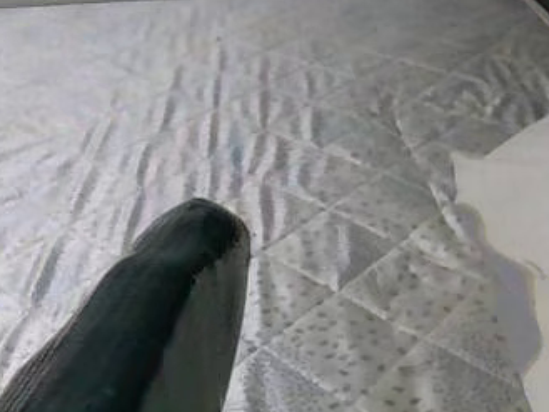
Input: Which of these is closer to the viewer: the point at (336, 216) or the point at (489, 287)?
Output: the point at (489, 287)
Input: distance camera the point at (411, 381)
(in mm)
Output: 535 mm
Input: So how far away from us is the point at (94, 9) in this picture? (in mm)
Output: 1306 mm
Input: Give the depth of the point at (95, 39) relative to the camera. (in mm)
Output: 1189 mm
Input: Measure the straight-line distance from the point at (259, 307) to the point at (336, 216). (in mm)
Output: 151 mm
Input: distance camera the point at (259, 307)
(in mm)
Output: 621 mm
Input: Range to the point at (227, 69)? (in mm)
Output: 1046 mm
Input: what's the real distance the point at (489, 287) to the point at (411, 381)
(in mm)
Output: 134 mm
